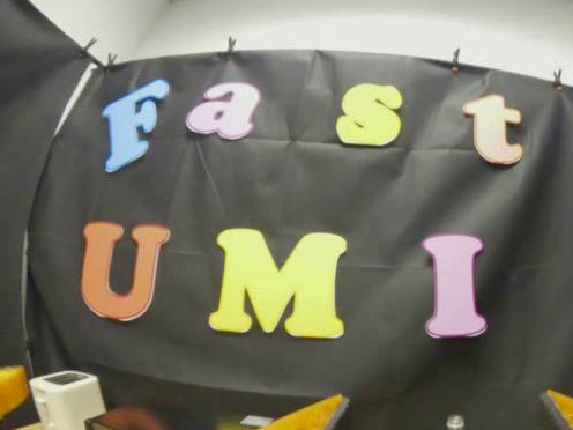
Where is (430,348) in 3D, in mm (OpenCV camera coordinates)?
(360, 401, 869)

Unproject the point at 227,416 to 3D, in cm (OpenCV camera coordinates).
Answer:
(-20.5, 56.1, 83.6)

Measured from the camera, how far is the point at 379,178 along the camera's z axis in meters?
1.086

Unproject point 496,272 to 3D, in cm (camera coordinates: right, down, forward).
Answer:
(57.9, 18.0, 90.9)

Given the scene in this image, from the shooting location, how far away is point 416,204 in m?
1.031

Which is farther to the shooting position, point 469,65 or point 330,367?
point 469,65

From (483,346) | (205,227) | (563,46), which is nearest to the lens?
(483,346)

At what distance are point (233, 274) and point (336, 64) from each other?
2.912 ft

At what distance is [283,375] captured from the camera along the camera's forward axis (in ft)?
2.952

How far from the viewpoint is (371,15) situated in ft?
4.852

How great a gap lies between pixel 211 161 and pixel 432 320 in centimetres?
83.9

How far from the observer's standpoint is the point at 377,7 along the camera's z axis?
152.7 cm

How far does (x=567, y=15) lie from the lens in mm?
1432

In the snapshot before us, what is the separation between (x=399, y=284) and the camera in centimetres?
95.3

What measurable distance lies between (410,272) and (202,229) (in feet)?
1.982

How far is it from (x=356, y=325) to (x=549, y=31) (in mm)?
1871

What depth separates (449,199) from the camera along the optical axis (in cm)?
102.5

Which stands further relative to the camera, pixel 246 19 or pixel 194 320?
pixel 246 19

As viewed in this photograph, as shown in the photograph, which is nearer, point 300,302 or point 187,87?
point 300,302

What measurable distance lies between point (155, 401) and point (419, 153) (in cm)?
112.5

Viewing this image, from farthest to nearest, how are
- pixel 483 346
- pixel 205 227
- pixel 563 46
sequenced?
pixel 563 46 → pixel 205 227 → pixel 483 346

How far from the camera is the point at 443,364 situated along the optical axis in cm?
85.2

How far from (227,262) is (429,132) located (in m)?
0.774
